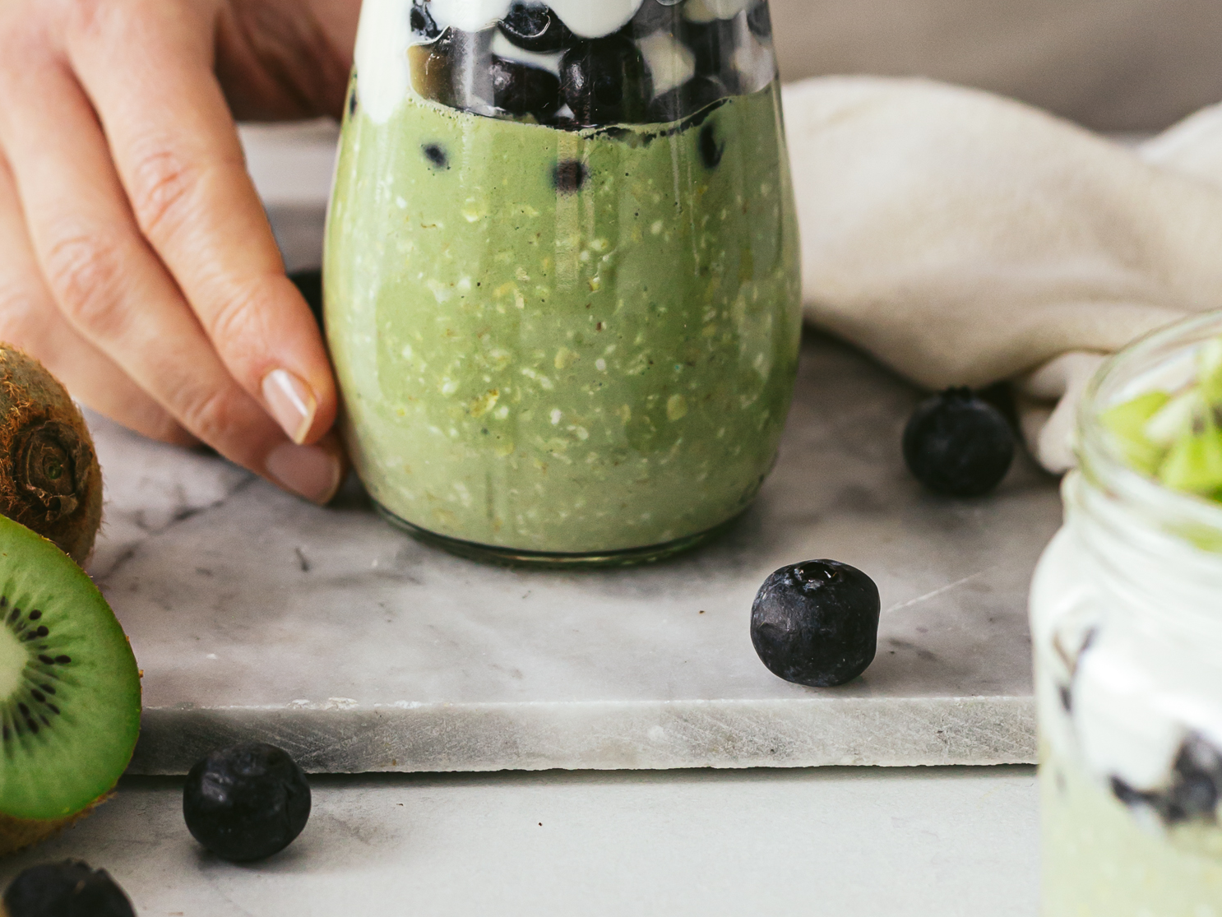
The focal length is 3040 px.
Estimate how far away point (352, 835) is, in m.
0.429
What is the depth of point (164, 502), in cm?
50.7
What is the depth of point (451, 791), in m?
0.440
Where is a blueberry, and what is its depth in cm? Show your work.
Position in the image: (816, 622)
Edge pixels: (756, 652), (878, 591)
Size in pixels = √((878 − 756)² + (652 − 591)²) = 136 px
True size ≈ 2.0 cm
Distance = focal length × true size / size in pixels = 3040 × 2.0 / 136 = 44.7 cm
